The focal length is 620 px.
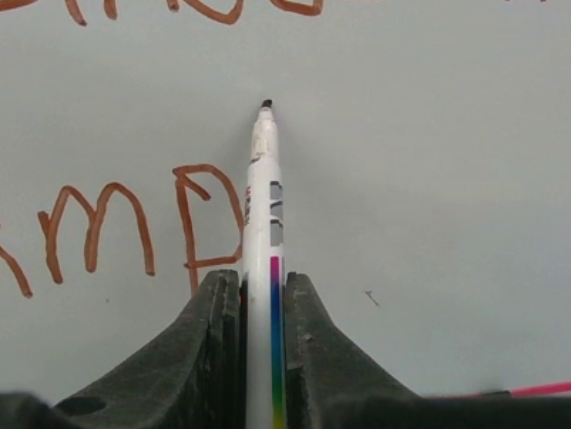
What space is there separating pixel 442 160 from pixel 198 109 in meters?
0.088

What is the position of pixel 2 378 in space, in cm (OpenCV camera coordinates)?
(-11.6, 6.7, 25.2)

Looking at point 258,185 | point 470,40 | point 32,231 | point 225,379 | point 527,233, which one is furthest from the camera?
point 527,233

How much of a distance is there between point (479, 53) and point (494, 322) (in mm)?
120

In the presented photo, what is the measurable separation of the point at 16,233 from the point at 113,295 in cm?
4.3

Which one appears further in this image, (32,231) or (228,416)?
(32,231)

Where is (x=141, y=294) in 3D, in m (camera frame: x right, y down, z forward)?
(-0.056, 0.031, 0.239)

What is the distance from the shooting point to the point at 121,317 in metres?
0.243

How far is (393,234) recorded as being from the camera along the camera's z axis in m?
0.236

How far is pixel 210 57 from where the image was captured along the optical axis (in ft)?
0.638

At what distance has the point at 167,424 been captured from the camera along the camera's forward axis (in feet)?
0.208

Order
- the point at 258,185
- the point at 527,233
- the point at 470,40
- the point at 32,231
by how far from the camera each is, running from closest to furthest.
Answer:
the point at 258,185
the point at 470,40
the point at 32,231
the point at 527,233

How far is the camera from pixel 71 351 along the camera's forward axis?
24.9cm

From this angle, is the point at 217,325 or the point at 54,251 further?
the point at 54,251

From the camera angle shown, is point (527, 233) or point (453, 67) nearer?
point (453, 67)

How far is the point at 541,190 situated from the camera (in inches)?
9.14

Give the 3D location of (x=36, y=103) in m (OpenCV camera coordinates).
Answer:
(-0.080, -0.036, 0.197)

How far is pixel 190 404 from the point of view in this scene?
75 millimetres

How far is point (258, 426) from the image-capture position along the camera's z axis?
0.351 feet

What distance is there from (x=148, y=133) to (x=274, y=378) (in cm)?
11.6

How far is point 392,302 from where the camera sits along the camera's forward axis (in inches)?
9.95

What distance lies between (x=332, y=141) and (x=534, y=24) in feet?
0.249
